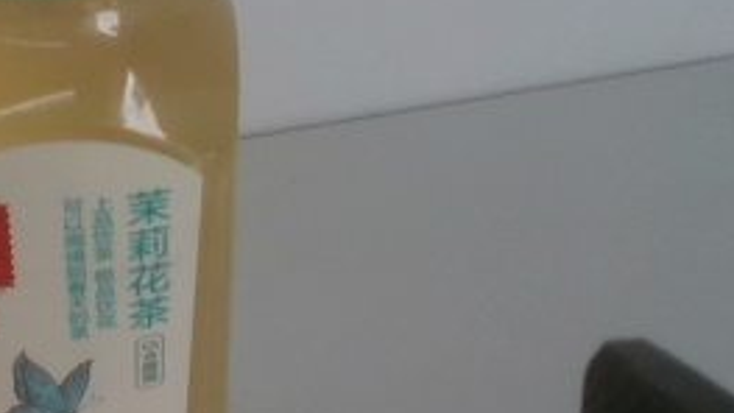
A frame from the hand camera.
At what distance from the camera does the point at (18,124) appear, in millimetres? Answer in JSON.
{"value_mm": 176}
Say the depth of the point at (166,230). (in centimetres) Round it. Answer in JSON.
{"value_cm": 19}
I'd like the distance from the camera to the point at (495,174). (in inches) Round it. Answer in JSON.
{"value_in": 16}
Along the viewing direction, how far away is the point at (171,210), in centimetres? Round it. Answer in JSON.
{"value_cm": 19}
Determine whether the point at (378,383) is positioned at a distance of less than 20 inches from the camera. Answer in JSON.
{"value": true}
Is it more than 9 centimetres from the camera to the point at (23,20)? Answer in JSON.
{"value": true}
